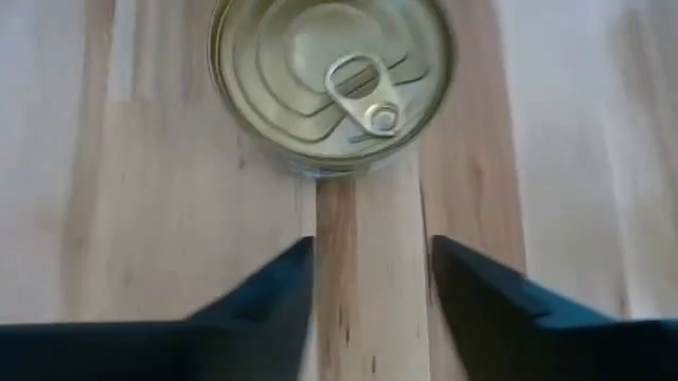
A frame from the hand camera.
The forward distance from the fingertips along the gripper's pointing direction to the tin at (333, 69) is 7 cm.
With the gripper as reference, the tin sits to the left.
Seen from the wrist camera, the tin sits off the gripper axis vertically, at 5 cm up.
